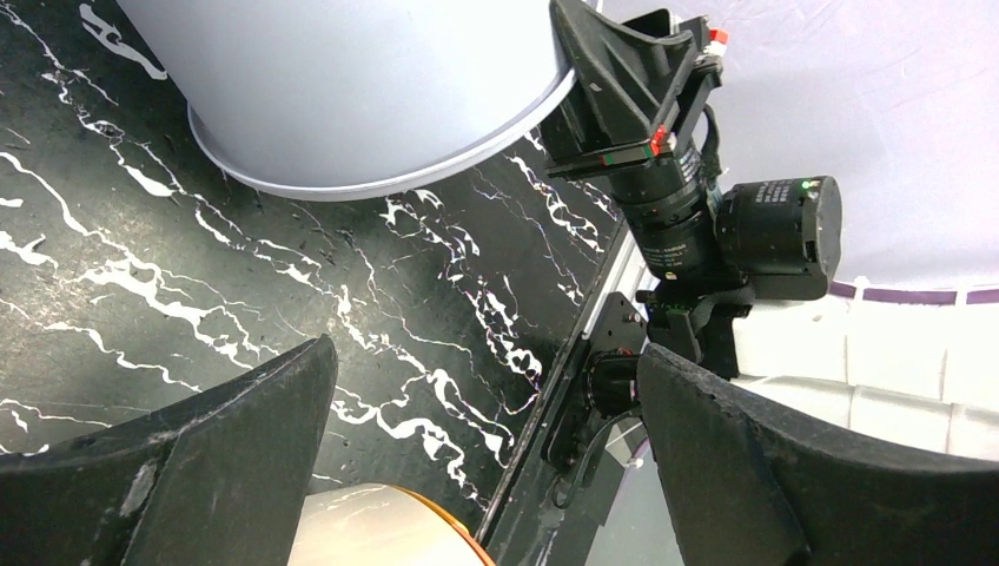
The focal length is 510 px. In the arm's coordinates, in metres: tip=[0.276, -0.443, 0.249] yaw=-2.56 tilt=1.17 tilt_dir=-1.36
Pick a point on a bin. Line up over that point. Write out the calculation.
Bin: pixel (354, 94)
Going straight down, the gripper lands at: (255, 362)
Gap right in the image ≈ -0.015 m (measured in the arm's xy plane; from this camera angle, the point appears right of the landing spot)
Gap up in the image ≈ 0.104 m
Image right, in the arm's axes = (cos(yaw), sin(yaw)) = (cos(-2.56), sin(-2.56)) = (-0.836, -0.549)
Image up, in the arm's axes = (-sin(yaw), cos(yaw)) = (0.549, -0.836)
Move = gap right × image right + gap up × image up = -0.015 × (-0.836, -0.549) + 0.104 × (0.549, -0.836) = (0.070, -0.079) m
Target = tip + move = (0.276, -0.443) + (0.070, -0.079) = (0.346, -0.522) m
Distance to move = √(0.070² + (-0.079)²) = 0.106 m
Lined up before the move (within 0.02 m)? 0.106 ≥ 0.02, so no
